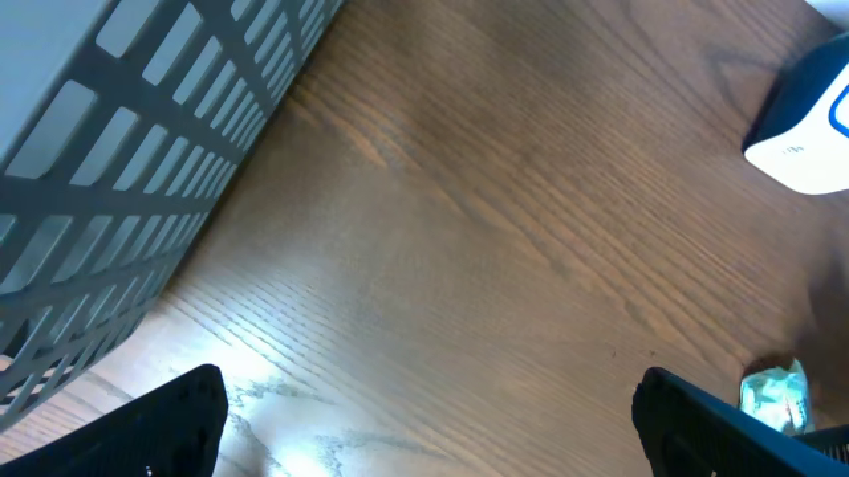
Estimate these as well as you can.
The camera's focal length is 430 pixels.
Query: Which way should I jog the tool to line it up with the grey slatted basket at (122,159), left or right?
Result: Left
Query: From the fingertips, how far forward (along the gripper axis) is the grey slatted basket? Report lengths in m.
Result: 0.070 meters
